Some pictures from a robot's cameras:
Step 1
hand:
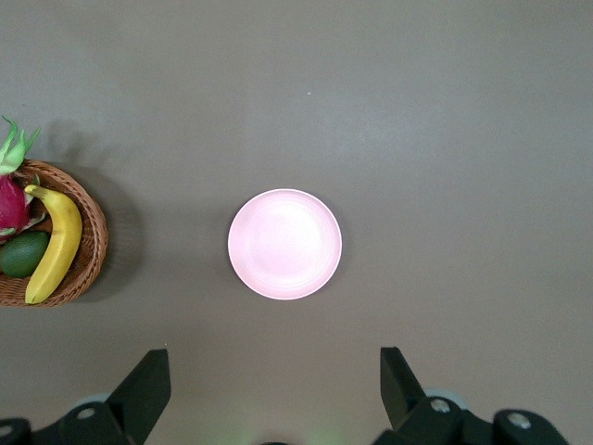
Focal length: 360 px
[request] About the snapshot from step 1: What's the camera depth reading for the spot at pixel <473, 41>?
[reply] 59.2 cm.
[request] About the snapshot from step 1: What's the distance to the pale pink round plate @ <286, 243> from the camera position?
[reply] 63.9 cm.
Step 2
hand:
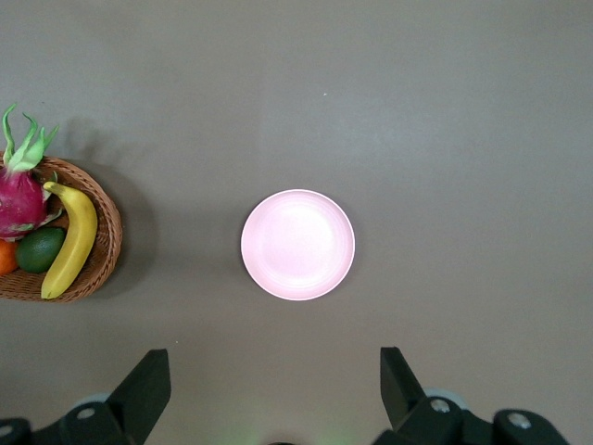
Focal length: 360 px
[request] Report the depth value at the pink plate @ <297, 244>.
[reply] 63.8 cm.
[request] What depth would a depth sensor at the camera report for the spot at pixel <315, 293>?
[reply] 64.1 cm.
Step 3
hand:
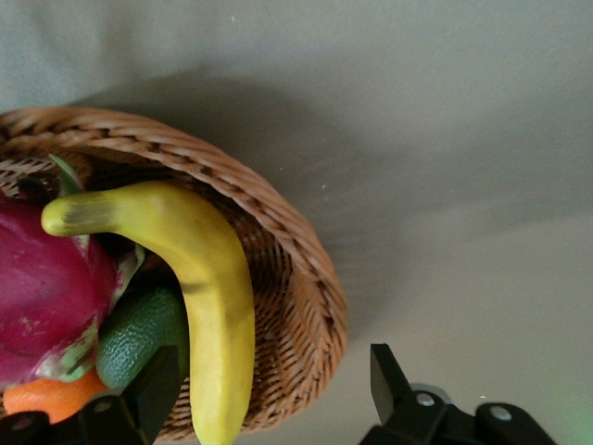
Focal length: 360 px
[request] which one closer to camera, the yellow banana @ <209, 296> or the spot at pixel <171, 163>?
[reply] The spot at pixel <171, 163>.
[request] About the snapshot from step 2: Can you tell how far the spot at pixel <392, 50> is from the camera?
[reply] 59.0 cm.
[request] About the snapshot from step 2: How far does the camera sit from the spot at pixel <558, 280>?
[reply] 64.6 cm.
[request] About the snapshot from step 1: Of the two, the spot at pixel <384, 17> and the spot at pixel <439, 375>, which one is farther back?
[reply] The spot at pixel <439, 375>.
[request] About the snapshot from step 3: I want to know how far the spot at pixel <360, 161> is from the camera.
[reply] 21.6 cm.
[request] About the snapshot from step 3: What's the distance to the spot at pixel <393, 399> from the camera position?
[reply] 11.4 cm.
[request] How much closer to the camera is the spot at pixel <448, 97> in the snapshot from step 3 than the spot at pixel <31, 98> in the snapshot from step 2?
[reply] 41.9 cm.
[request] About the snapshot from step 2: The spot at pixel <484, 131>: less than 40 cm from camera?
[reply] Nope.
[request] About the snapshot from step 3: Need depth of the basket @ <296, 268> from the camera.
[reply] 17.8 cm.
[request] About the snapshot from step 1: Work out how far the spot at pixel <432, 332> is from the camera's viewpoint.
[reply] 67.3 cm.
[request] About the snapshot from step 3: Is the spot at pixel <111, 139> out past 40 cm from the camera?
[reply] Nope.
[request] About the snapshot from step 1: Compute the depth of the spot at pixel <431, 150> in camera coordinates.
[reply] 62.0 cm.
